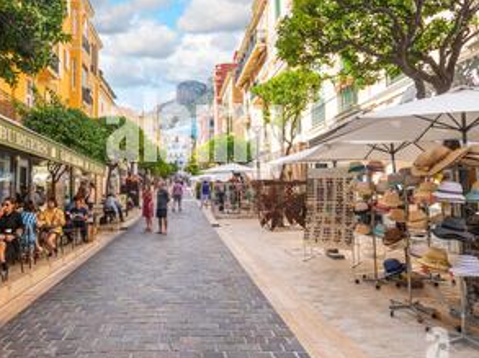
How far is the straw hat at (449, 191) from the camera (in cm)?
525.4
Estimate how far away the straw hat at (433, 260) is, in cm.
558.2
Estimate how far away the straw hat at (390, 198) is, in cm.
690.6
